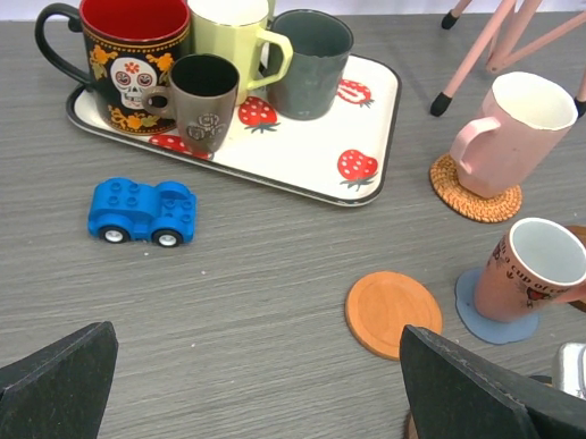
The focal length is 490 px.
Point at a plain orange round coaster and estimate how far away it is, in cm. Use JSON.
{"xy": [391, 303], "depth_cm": 45.2}
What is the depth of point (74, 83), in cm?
56.7
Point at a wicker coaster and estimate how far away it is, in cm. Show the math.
Pixel: (487, 210)
Endpoints: (429, 172), (517, 213)
Size in the image = sqrt((517 - 429)^2 + (213 - 172)^2) = 97 px
True size: about 10.5 cm
Depth = focal length * true size / size in the image = 490 * 10.5 / 97 = 53.0 cm
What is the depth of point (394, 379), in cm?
41.7
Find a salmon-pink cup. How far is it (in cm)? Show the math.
Pixel: (537, 275)
Endpoints: (515, 222), (543, 306)
Size in the image = sqrt((543 - 515)^2 + (306 - 222)^2) = 89 px
True size: about 7.3 cm
Depth = focal length * true size / size in the image = 490 * 7.3 / 89 = 40.2 cm
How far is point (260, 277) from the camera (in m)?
0.46
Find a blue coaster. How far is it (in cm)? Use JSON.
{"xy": [494, 331], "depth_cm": 45.4}
